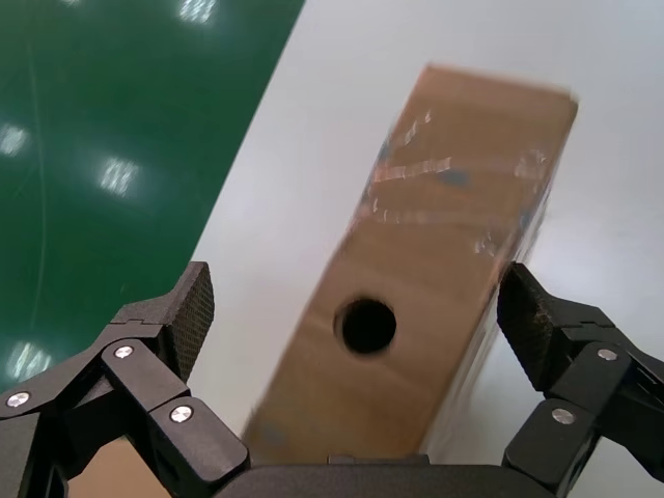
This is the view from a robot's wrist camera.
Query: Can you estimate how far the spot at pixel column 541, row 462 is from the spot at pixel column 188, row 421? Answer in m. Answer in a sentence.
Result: A straight line from the spot at pixel column 188, row 421 to the spot at pixel column 541, row 462 would be 0.062 m long.
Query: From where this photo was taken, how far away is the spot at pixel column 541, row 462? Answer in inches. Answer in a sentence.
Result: Relative to the camera, the spot at pixel column 541, row 462 sits at a depth of 2.9 in.
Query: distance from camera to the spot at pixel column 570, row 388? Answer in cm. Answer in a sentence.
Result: Along the camera's viewing axis, the spot at pixel column 570, row 388 is 9.2 cm out.
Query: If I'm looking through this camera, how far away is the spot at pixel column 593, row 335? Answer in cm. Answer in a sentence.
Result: In this image, the depth of the spot at pixel column 593, row 335 is roughly 11.6 cm.
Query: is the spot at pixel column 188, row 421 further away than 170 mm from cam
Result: No.
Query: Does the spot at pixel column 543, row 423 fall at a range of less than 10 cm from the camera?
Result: Yes.
